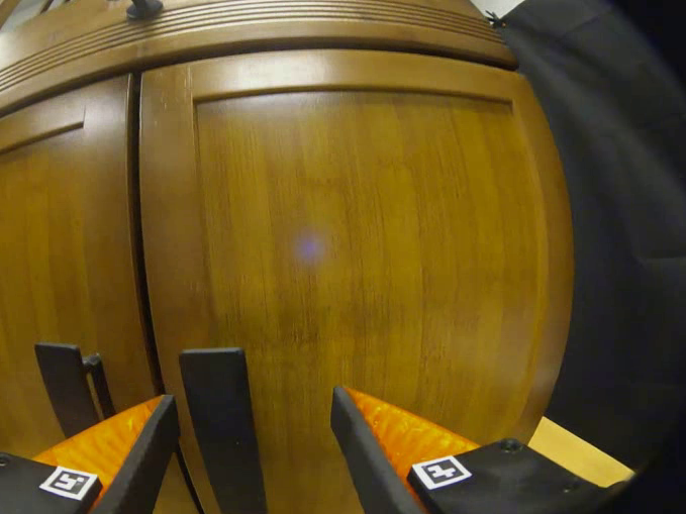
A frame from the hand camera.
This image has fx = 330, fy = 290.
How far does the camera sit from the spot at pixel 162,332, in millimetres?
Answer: Roughly 139 millimetres
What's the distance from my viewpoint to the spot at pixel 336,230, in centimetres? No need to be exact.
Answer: Roughly 16 centimetres
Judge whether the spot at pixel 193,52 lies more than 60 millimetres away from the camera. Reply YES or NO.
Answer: YES
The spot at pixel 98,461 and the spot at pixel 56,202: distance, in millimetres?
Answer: Roughly 152 millimetres
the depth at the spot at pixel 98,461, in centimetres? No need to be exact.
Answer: Roughly 6 centimetres
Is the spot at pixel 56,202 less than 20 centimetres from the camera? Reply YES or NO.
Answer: YES
